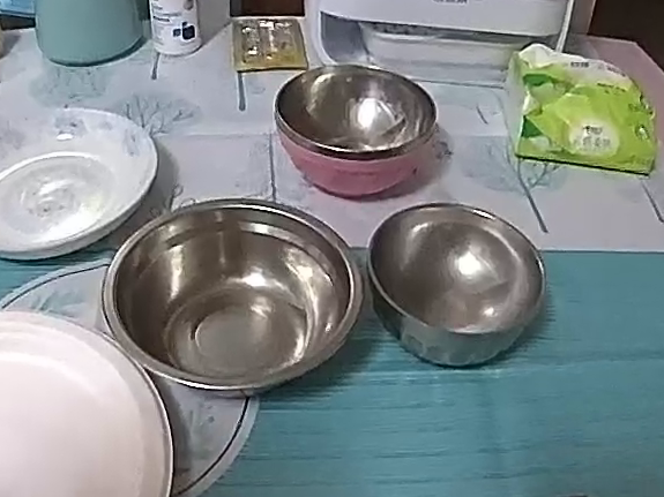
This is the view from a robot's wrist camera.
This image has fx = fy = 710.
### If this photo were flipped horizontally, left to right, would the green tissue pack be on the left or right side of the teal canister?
Left

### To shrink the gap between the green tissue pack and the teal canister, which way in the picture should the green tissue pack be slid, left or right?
Left

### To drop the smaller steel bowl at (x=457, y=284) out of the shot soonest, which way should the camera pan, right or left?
Left

